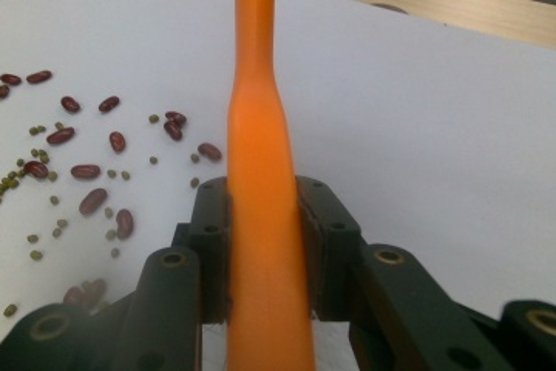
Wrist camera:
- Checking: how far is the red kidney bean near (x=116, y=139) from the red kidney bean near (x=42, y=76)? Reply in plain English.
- A string stretched from the red kidney bean near (x=116, y=139) to the red kidney bean near (x=42, y=76) would measure 8.8 centimetres.
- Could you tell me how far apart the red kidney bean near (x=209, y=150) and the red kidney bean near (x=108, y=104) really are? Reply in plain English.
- A string stretched from the red kidney bean near (x=209, y=150) to the red kidney bean near (x=108, y=104) would measure 7.8 centimetres.
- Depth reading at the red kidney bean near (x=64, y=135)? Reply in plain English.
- From where the picture was taken, the red kidney bean near (x=64, y=135) is about 20.6 centimetres away.
